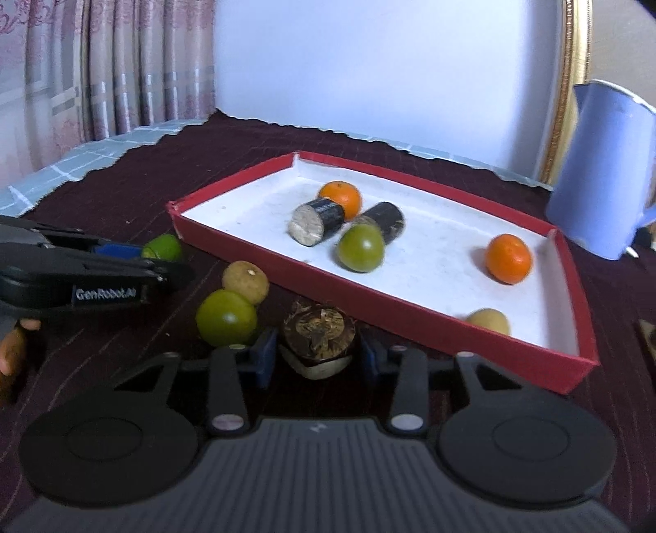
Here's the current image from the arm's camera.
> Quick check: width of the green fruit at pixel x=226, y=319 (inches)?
Close to 1.2 in.
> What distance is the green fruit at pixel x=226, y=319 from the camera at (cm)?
Roughly 14.7 cm from the viewpoint.
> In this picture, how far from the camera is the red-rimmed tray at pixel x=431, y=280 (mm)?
Close to 222 mm.
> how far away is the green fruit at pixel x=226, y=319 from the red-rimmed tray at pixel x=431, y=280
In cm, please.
I'd say 15.3 cm.
